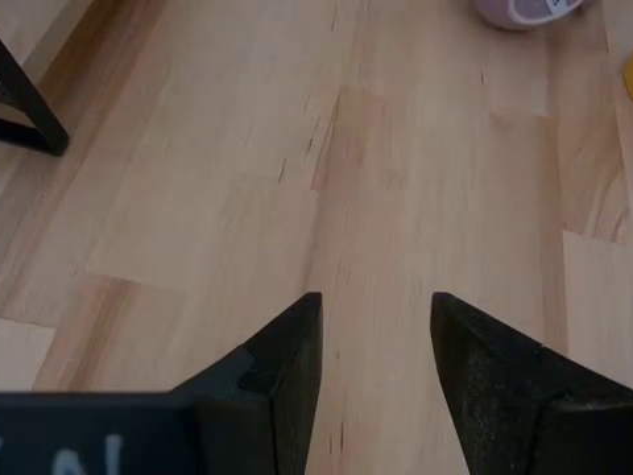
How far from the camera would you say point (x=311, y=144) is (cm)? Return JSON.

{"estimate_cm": 23.1}

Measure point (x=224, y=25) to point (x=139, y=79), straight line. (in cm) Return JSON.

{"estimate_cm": 6.1}

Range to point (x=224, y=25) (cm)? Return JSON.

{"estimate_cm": 25.5}

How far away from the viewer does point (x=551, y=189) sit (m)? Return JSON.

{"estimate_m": 0.241}

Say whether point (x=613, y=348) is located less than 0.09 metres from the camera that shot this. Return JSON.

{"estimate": false}

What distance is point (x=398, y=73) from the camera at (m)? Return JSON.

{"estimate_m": 0.259}

